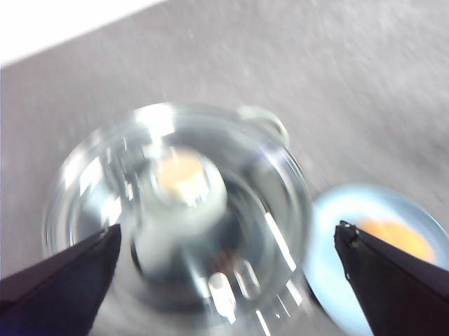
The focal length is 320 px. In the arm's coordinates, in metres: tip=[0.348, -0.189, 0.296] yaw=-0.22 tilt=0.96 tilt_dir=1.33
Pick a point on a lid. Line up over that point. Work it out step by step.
Lid: at (203, 188)
Going straight down, the gripper lands at: (225, 310)
Gap right in the picture: about -0.018 m
Gap up in the picture: about 0.075 m
Picture right, in the arm's axes = (cos(yaw), sin(yaw)) = (cos(-0.22), sin(-0.22)) = (0.976, -0.218)
Picture up, in the arm's axes = (-sin(yaw), cos(yaw)) = (0.218, 0.976)
Move = gap right * picture right + gap up * picture up = -0.018 * (0.976, -0.218) + 0.075 * (0.218, 0.976) = (-0.001, 0.077) m
Goal = tip + move = (0.348, -0.189) + (-0.001, 0.077) = (0.347, -0.112) m
Length of the move = sqrt((-0.001)^2 + 0.077^2) = 0.077 m
Lined up already (within 0.02 m)? 0.077 >= 0.02, so no
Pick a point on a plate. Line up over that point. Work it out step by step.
Plate: at (351, 203)
Going straight down, the gripper lands at: (225, 310)
Gap right in the picture: about 0.178 m
Gap up in the picture: about 0.159 m
Picture right, in the arm's axes = (cos(yaw), sin(yaw)) = (cos(-0.22), sin(-0.22)) = (0.976, -0.218)
Picture up, in the arm's axes = (-sin(yaw), cos(yaw)) = (0.218, 0.976)
Move = gap right * picture right + gap up * picture up = 0.178 * (0.976, -0.218) + 0.159 * (0.218, 0.976) = (0.208, 0.116) m
Goal = tip + move = (0.348, -0.189) + (0.208, 0.116) = (0.556, -0.073) m
Length of the move = sqrt(0.208^2 + 0.116^2) = 0.238 m
Lined up already (within 0.02 m)? 0.238 >= 0.02, so no
